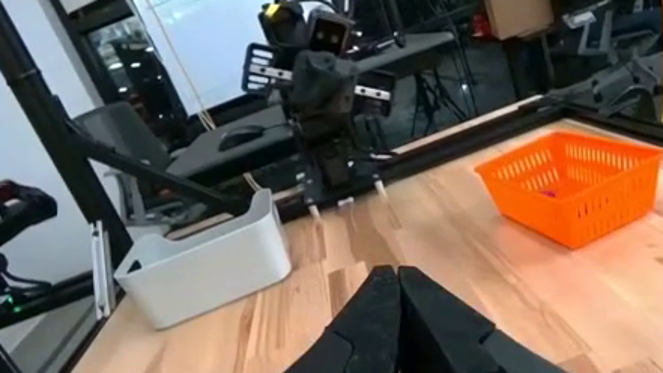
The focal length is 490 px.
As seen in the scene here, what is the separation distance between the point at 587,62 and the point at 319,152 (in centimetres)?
357.1

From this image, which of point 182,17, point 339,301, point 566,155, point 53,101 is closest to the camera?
point 339,301

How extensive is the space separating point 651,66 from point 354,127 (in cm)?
335.8

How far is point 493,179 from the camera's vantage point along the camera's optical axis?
0.499 metres

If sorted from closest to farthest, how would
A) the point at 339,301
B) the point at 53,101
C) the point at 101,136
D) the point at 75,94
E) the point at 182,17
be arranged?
1. the point at 339,301
2. the point at 53,101
3. the point at 101,136
4. the point at 182,17
5. the point at 75,94

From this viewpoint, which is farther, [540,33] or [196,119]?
[196,119]

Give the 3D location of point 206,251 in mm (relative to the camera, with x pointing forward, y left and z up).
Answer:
(548, 139, -74)

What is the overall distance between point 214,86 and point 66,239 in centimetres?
141.6

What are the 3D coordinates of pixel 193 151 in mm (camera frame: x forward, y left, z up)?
(1393, 387, 98)

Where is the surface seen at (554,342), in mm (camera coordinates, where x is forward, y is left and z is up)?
(330, -156, -109)

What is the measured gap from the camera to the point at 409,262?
51.0 centimetres

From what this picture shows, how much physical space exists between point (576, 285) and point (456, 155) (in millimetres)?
402

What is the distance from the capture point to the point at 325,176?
76.8cm

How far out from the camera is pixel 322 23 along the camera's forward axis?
59.3 cm

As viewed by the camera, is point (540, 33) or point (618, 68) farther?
point (618, 68)

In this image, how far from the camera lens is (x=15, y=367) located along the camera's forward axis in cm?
253.6

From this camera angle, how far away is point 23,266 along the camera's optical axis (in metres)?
3.254

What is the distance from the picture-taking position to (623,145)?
44.4 cm

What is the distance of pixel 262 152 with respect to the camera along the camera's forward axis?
1175mm

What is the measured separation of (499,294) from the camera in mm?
403

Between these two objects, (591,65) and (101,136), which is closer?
(101,136)

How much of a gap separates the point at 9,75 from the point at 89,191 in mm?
186

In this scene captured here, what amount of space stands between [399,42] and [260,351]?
0.901 m
